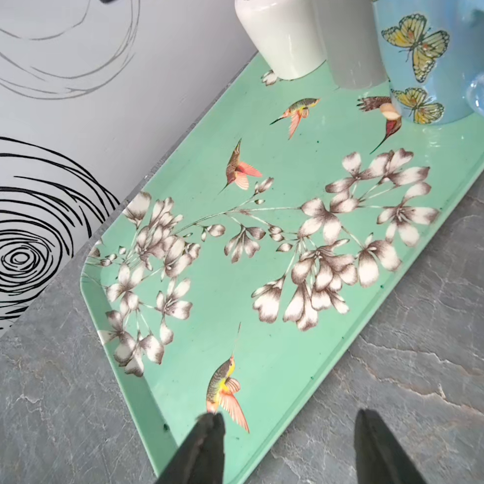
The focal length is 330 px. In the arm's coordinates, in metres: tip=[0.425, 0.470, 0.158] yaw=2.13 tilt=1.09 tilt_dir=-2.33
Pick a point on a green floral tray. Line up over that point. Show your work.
Green floral tray: pixel (237, 282)
Where the gripper would land: (382, 444)
Error right in the image: about -0.108 m
Error up in the image: about 0.120 m
Image right, in the arm's axes = (cos(yaw), sin(yaw)) = (cos(2.13), sin(2.13)) = (-0.531, 0.848)
Image up, in the arm's axes = (-sin(yaw), cos(yaw)) = (-0.848, -0.531)
Move = error right * image right + error up * image up = -0.108 * (-0.531, 0.848) + 0.120 * (-0.848, -0.531) = (-0.044, -0.155) m
Goal = tip + move = (0.425, 0.470) + (-0.044, -0.155) = (0.381, 0.315) m
Length of the move = sqrt((-0.044)^2 + (-0.155)^2) = 0.161 m
Lined up before the move (within 0.02 m)? 0.161 >= 0.02, so no
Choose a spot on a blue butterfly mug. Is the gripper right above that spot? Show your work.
Blue butterfly mug: pixel (448, 6)
Where the gripper would land: (382, 444)
Error right in the image: about 0.093 m
Error up in the image: about 0.206 m
Image right, in the arm's axes = (cos(yaw), sin(yaw)) = (cos(2.13), sin(2.13)) = (-0.531, 0.848)
Image up, in the arm's axes = (-sin(yaw), cos(yaw)) = (-0.848, -0.531)
Move = error right * image right + error up * image up = 0.093 * (-0.531, 0.848) + 0.206 * (-0.848, -0.531) = (-0.224, -0.031) m
Goal = tip + move = (0.425, 0.470) + (-0.224, -0.031) = (0.201, 0.439) m
Length of the move = sqrt((-0.224)^2 + (-0.031)^2) = 0.226 m
Lined up (within 0.02 m)? 0.226 >= 0.02, so no
